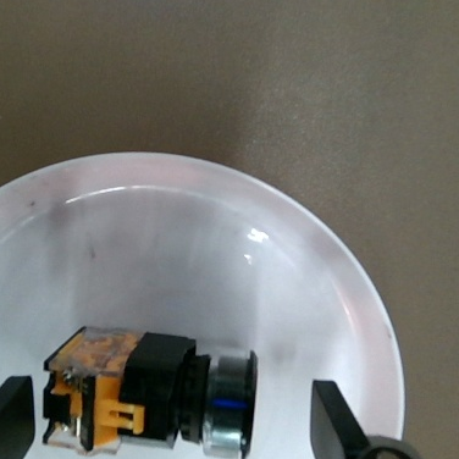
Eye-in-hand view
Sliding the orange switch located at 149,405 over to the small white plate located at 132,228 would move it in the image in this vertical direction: up.
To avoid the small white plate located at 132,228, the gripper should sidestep right.
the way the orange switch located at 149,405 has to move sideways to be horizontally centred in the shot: right.
